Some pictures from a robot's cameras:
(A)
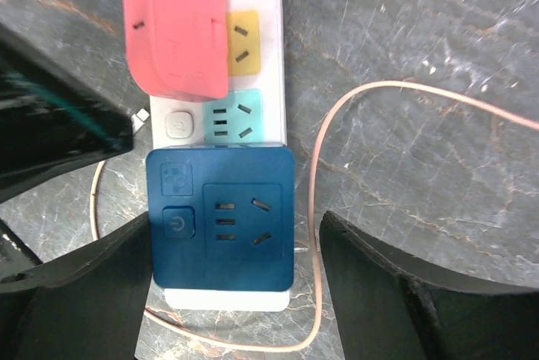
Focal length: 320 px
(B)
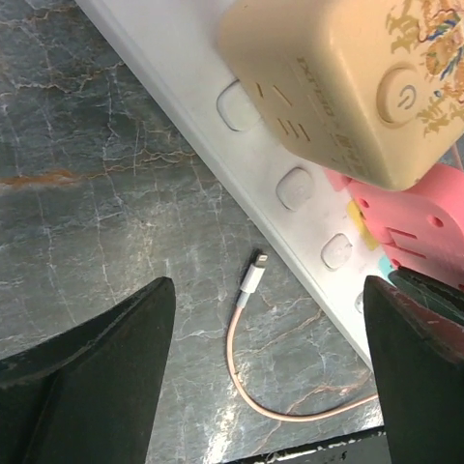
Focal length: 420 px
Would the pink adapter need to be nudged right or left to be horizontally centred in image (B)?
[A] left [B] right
A
